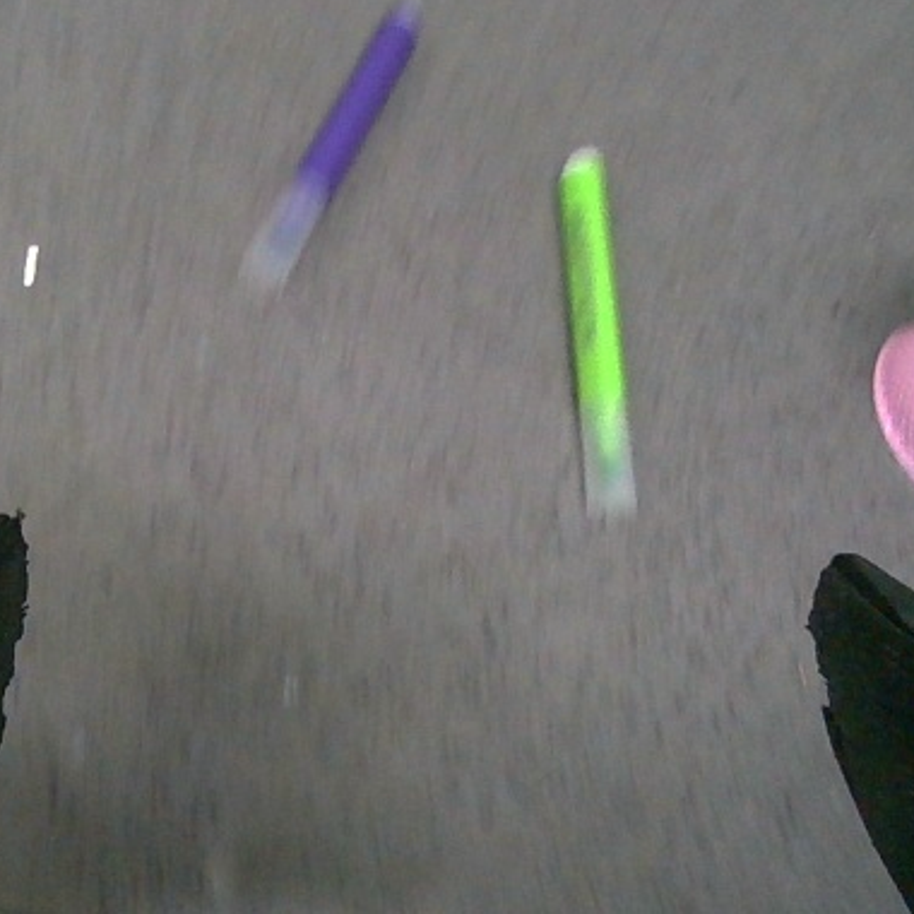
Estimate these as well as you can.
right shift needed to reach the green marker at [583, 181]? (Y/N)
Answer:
Y
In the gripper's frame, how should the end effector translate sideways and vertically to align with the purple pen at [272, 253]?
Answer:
3cm left; 6cm down.
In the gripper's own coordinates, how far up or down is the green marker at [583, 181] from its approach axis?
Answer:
5cm down.
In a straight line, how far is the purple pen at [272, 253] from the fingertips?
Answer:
Approximately 21cm.
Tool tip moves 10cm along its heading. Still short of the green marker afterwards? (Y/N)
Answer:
Y
